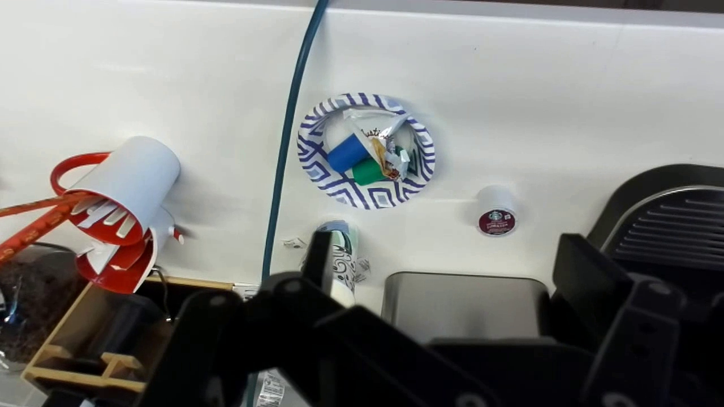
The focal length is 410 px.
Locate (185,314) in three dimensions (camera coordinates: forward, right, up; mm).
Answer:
(102, -44, -27)

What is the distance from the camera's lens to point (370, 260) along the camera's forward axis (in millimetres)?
626

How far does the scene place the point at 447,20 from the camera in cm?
37.3

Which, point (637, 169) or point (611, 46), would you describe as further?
point (637, 169)

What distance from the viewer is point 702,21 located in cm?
35.0

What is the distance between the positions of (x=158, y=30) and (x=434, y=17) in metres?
0.277

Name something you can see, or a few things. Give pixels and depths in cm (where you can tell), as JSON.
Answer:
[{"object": "dark cable", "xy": [288, 124]}, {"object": "coffee pod", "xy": [497, 211], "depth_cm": 45.9}, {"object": "patterned plate", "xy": [367, 198], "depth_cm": 49.7}]

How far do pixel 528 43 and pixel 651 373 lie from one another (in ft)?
1.179

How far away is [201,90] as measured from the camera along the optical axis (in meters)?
0.463

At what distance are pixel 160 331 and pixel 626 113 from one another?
0.800 meters

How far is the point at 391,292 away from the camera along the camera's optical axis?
620 millimetres

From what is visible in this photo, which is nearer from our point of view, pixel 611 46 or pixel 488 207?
pixel 611 46

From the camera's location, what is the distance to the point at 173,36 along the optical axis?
1.389 ft

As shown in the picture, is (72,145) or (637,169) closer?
(637,169)

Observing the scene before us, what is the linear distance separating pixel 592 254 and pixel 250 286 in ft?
2.172

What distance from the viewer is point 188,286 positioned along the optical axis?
736mm

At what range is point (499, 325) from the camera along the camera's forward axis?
0.545 m

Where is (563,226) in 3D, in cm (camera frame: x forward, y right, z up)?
(52.3, 25.0, -2.7)
